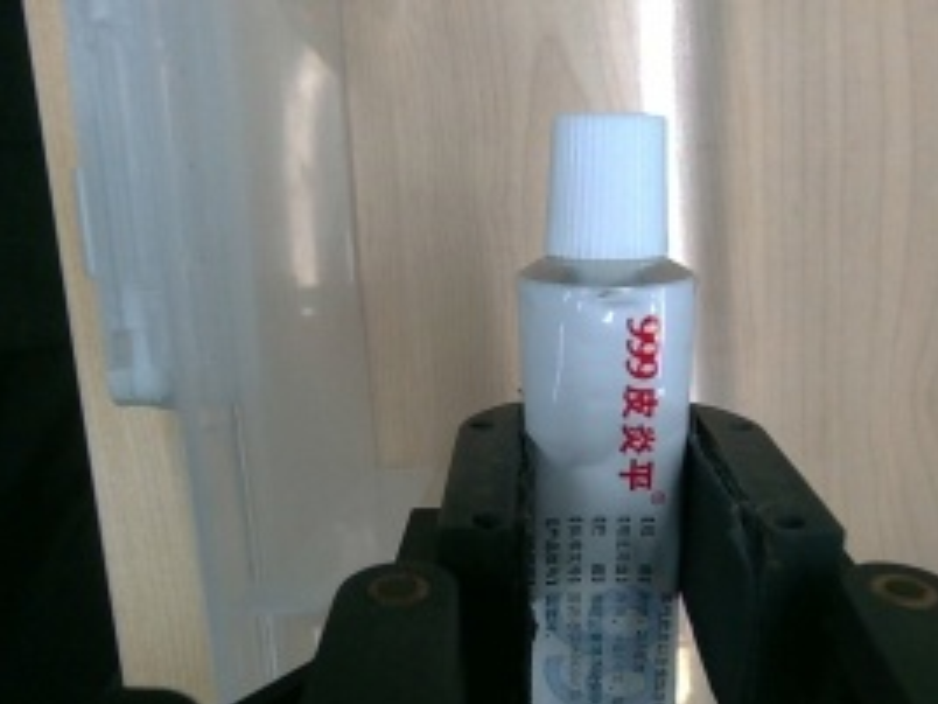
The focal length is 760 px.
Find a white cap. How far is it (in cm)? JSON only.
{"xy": [607, 152], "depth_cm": 9.1}
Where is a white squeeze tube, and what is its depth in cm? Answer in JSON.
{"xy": [603, 292], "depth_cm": 8.9}
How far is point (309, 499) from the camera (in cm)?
20.4
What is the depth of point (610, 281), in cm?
9.2
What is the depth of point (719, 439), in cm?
9.7
